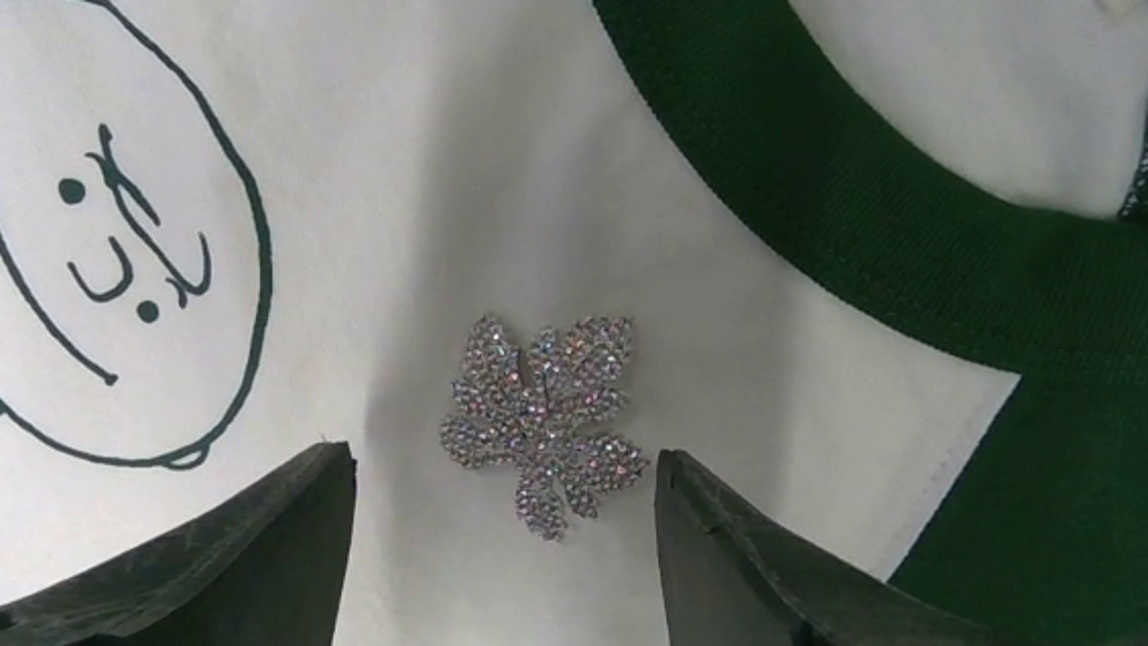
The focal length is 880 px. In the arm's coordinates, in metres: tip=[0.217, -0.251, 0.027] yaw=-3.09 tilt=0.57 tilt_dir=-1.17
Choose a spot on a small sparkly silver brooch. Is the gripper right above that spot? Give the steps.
Small sparkly silver brooch: pixel (533, 395)
Spot straight below the gripper: (520, 430)
Offset right in the image ≈ 0.002 m
Offset up in the image ≈ 0.007 m
Image right, in the arm's axes = (cos(yaw), sin(yaw)) = (cos(-3.09), sin(-3.09)) = (-0.999, -0.052)
Image up, in the arm's axes = (-sin(yaw), cos(yaw)) = (0.052, -0.999)
Move = offset right * image right + offset up * image up = 0.002 * (-0.999, -0.052) + 0.007 * (0.052, -0.999) = (-0.002, -0.007) m
Target = tip + move = (0.217, -0.251) + (-0.002, -0.007) = (0.215, -0.258) m
Distance to move = sqrt((-0.002)^2 + (-0.007)^2) = 0.007 m
Lined up (within 0.02 m)? 0.007 < 0.02, so yes
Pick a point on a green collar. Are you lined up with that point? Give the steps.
Green collar: pixel (1059, 297)
Spot straight below the gripper: (520, 430)
Offset right in the image ≈ 0.085 m
Offset up in the image ≈ 0.032 m
Image right, in the arm's axes = (cos(yaw), sin(yaw)) = (cos(-3.09), sin(-3.09)) = (-0.999, -0.052)
Image up, in the arm's axes = (-sin(yaw), cos(yaw)) = (0.052, -0.999)
Move = offset right * image right + offset up * image up = 0.085 * (-0.999, -0.052) + 0.032 * (0.052, -0.999) = (-0.083, -0.036) m
Target = tip + move = (0.217, -0.251) + (-0.083, -0.036) = (0.134, -0.287) m
Distance to move = sqrt((-0.083)^2 + (-0.036)^2) = 0.090 m
Lined up (within 0.02 m)? 0.090 >= 0.02, so no
